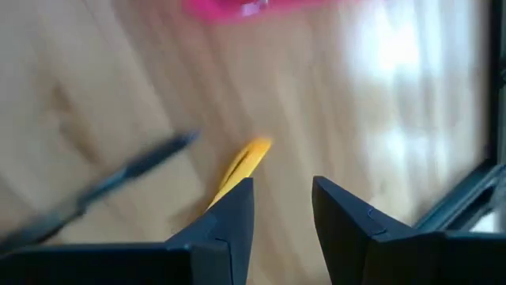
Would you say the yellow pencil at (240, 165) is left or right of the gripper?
left

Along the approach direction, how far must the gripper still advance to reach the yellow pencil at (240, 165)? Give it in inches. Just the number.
3.1

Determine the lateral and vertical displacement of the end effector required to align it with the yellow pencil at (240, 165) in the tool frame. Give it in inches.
left: 0.9, then down: 1.1

